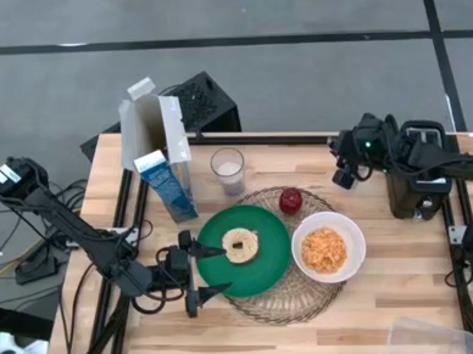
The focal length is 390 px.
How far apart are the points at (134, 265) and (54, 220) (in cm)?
17.6
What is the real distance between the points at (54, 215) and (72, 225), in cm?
3.6
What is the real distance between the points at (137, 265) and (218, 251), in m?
0.189
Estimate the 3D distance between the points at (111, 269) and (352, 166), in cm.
57.1
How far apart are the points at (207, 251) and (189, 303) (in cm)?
12.7
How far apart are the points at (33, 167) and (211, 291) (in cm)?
42.2
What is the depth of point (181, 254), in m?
0.774
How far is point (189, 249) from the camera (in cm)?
85.6
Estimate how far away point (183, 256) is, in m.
0.775
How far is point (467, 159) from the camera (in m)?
0.731
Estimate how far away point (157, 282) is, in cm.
79.4
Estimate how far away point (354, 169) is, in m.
0.934
